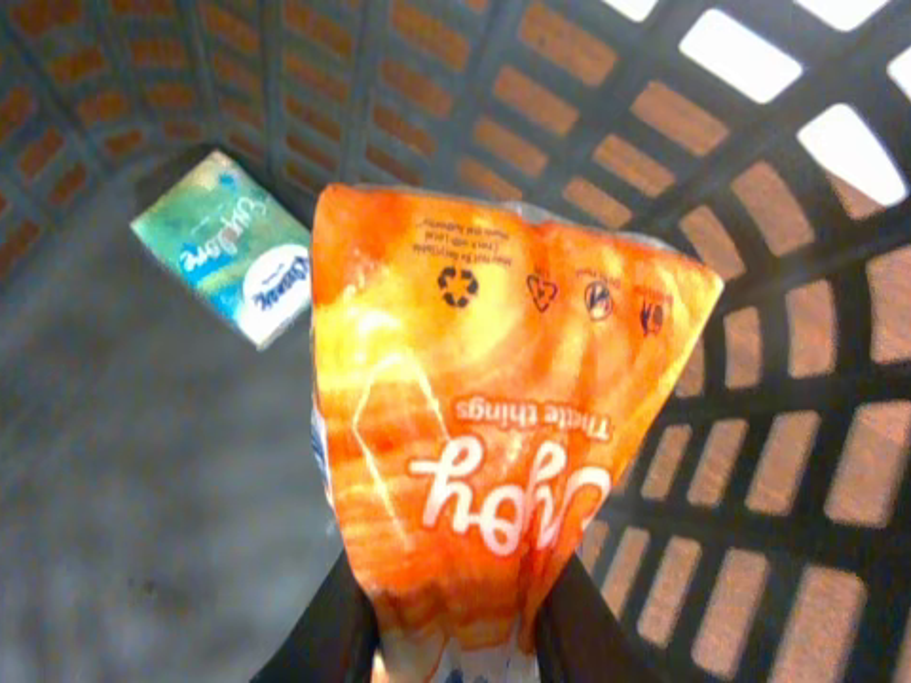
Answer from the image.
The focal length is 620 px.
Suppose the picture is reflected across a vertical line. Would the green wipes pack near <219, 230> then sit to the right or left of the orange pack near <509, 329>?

Right

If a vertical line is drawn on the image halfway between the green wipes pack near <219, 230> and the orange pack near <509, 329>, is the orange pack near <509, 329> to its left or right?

Right

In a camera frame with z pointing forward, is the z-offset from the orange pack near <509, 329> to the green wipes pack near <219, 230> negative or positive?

Positive

